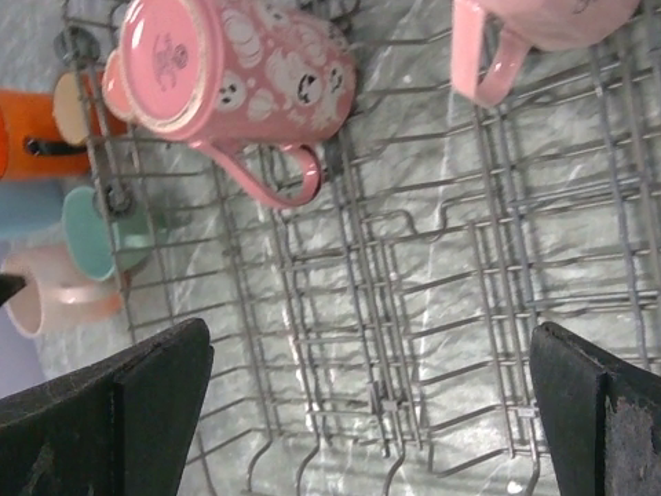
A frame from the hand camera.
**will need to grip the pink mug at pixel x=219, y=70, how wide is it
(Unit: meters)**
0.088 meters

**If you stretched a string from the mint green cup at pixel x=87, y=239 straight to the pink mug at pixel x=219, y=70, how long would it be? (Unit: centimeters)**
33.4 centimeters

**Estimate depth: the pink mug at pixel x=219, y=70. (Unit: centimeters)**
27.1 centimeters

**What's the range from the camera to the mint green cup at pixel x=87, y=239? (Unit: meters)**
0.521 meters

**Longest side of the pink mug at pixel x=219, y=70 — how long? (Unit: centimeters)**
13.5 centimeters

